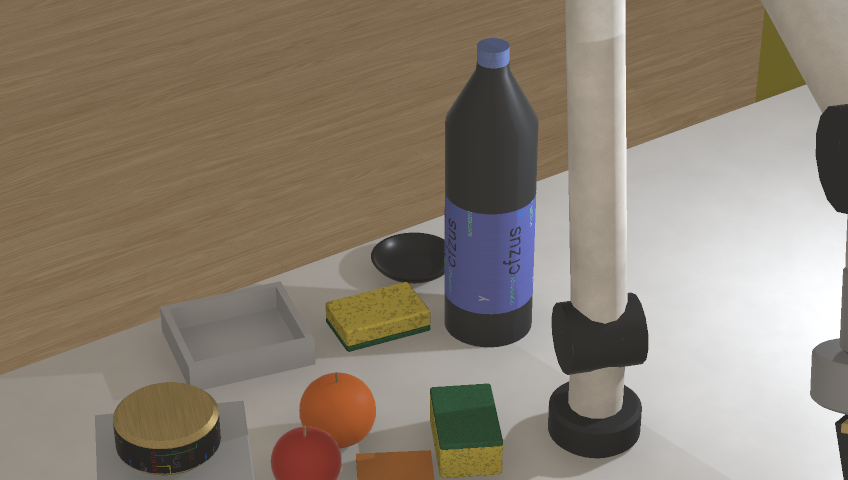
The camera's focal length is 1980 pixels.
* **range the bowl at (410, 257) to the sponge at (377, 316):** 0.14 m
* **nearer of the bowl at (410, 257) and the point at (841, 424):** the point at (841, 424)
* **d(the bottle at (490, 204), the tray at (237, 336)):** 0.30 m
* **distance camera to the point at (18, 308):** 3.49 m
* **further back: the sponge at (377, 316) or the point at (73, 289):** the point at (73, 289)
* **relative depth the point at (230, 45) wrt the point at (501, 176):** 2.49 m
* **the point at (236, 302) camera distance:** 1.98 m
